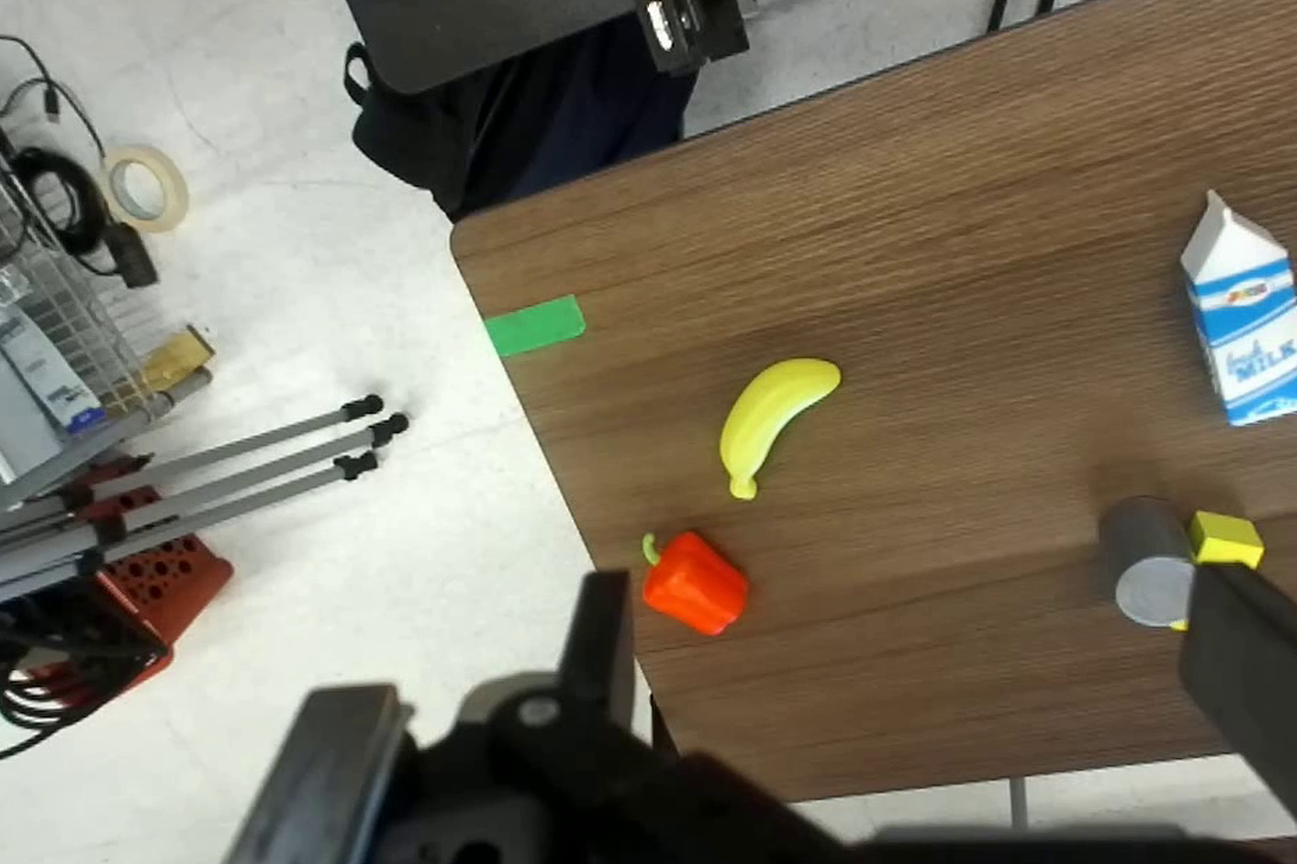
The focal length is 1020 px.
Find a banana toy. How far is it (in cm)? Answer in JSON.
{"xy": [768, 420], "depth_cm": 56.5}
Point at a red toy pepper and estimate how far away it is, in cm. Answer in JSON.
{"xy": [694, 583], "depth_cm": 60.9}
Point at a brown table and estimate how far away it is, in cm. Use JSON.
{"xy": [954, 326], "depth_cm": 54.7}
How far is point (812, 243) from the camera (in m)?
0.539
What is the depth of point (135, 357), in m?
1.529
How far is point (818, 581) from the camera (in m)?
0.641
